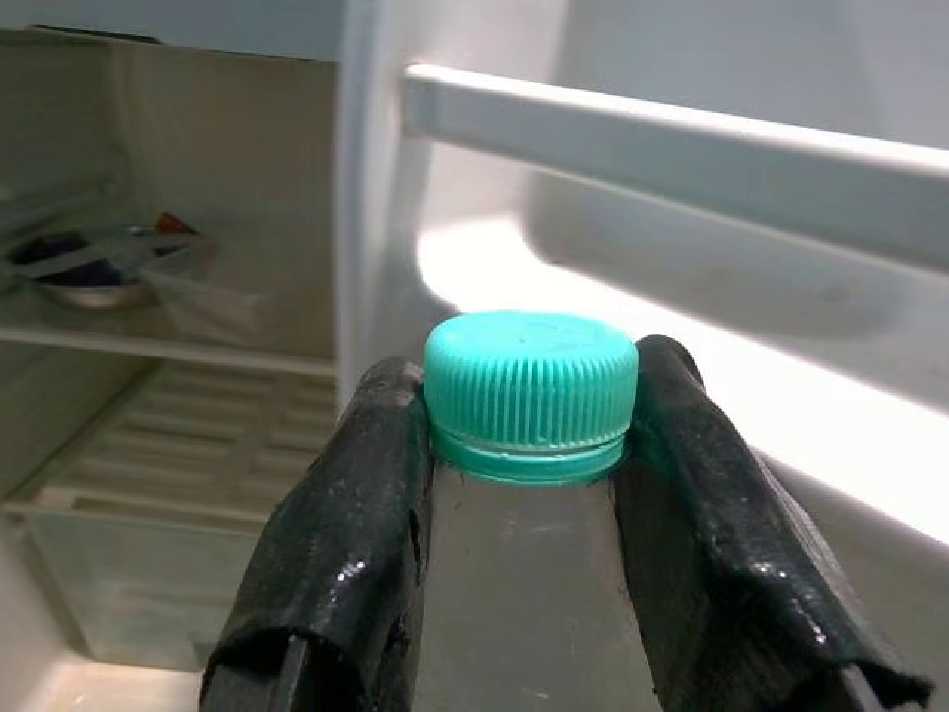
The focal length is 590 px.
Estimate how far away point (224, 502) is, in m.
0.54
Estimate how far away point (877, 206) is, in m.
0.08
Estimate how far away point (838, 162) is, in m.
0.08
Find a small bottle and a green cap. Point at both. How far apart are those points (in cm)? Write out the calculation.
Small bottle: pixel (490, 359), depth ≈ 7.2 cm
Green cap: pixel (528, 392), depth ≈ 7.0 cm
Difference across the image ≈ 0.6 cm
Depth difference = 7.2 - 7.0 = 0.2 cm
Total distance = √(difference across the image² + depth difference²) = √(0.6² + 0.2²) = 0.6 cm
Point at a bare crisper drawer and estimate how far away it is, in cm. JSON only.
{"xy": [196, 460], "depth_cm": 57.9}
